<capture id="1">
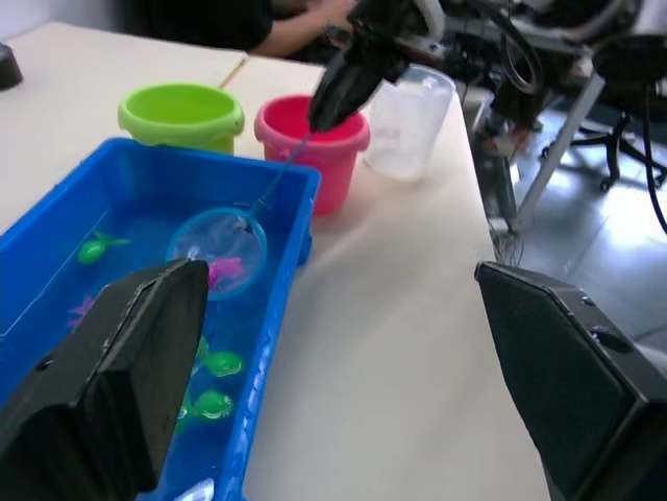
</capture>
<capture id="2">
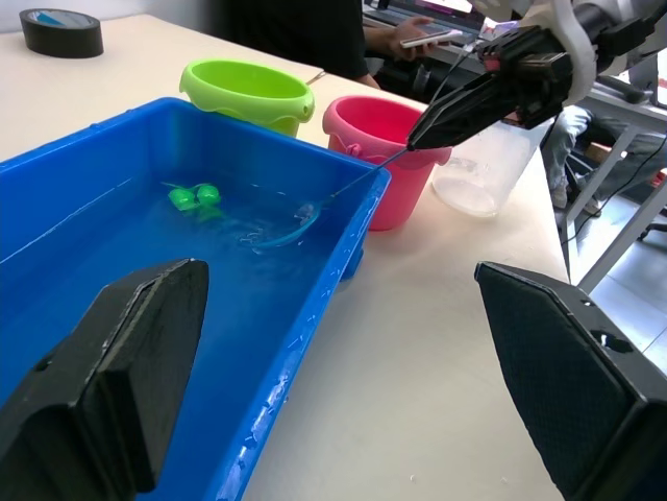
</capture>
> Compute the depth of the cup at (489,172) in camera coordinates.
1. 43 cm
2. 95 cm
1. 43 cm
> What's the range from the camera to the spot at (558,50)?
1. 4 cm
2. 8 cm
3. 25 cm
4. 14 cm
3. 25 cm
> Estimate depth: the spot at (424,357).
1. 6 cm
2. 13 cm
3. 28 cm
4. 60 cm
3. 28 cm
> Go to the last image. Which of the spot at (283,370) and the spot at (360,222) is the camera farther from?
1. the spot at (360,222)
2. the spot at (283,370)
1. the spot at (360,222)
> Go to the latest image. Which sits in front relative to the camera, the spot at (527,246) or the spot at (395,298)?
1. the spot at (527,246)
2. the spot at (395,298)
2. the spot at (395,298)
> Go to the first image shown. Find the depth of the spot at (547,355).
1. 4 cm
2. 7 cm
2. 7 cm
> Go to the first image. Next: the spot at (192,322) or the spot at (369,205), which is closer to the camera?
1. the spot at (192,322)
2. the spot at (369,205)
1. the spot at (192,322)
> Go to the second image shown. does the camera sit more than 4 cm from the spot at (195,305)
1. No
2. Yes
2. Yes
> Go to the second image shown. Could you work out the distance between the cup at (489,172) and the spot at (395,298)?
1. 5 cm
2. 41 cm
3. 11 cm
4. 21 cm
4. 21 cm
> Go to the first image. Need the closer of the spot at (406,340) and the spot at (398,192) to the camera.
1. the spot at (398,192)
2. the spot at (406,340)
2. the spot at (406,340)
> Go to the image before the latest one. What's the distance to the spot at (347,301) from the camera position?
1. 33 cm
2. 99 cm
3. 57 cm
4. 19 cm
1. 33 cm
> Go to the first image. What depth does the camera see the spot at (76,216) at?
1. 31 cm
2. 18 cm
1. 31 cm
